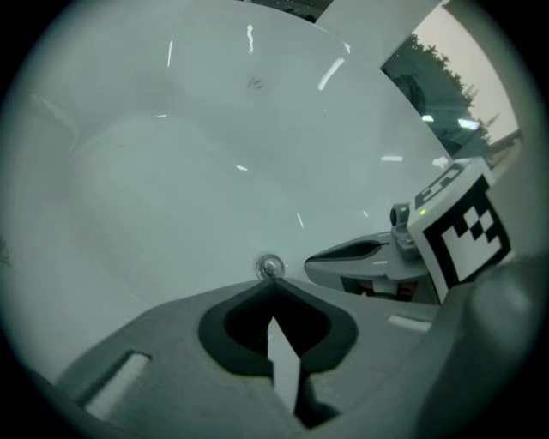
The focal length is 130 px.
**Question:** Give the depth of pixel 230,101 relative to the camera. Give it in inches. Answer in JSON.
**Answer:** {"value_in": 11.2}

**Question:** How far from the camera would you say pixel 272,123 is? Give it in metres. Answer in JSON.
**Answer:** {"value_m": 0.293}

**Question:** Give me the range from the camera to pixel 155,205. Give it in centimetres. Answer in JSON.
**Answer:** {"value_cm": 23.1}

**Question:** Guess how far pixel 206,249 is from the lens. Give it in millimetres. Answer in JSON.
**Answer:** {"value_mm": 256}

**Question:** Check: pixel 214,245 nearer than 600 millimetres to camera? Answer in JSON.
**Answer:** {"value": true}

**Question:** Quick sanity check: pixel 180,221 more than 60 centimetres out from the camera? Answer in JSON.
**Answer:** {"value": false}

